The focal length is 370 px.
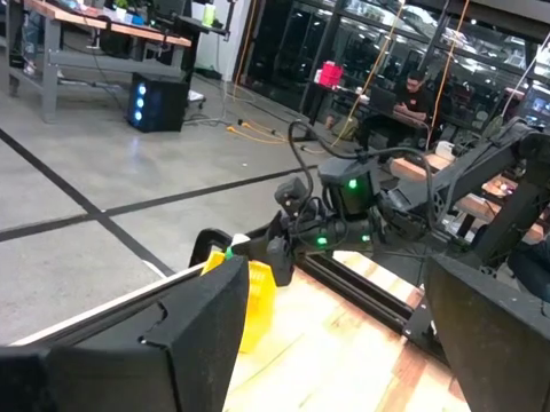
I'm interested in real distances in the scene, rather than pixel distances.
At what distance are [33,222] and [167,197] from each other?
2.676 ft

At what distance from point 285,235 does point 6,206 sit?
207.0 cm

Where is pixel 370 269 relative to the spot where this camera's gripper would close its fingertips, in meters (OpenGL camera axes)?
(0.197, -0.124, -0.716)

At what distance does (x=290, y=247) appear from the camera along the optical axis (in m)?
0.485

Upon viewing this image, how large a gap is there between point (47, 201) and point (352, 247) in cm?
216.2

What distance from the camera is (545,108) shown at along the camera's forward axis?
2.569 m

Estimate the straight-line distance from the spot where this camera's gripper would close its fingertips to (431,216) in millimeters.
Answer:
424

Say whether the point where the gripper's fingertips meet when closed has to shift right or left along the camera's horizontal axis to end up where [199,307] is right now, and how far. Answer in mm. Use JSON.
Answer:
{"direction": "left", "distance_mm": 35}

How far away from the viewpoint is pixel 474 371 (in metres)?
0.077

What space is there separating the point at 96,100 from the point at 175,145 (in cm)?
115.7

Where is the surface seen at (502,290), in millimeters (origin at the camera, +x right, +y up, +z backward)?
(50, -19, -77)

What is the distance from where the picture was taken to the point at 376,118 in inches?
172.75

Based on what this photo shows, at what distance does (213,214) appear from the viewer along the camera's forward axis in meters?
2.602

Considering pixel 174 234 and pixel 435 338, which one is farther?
pixel 174 234

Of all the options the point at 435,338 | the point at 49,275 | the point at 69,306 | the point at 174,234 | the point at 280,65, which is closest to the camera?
the point at 435,338

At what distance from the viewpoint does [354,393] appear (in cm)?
50.9

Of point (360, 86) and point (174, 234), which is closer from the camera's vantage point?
point (174, 234)

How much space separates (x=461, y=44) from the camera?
407.9 cm

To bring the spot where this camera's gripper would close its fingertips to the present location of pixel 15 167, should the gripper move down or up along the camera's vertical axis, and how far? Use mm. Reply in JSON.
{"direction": "up", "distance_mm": 254}

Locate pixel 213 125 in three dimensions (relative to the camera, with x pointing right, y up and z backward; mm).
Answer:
(-702, 940, -4419)

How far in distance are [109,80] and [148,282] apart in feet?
9.011

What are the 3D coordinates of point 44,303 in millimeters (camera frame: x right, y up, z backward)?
(-921, -394, -1564)

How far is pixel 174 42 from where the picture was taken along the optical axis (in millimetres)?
3610

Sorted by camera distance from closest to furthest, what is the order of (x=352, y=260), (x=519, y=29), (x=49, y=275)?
(x=352, y=260), (x=49, y=275), (x=519, y=29)

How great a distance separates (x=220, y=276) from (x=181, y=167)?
3.140 m

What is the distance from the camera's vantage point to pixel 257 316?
554mm

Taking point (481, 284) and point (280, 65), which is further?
point (280, 65)
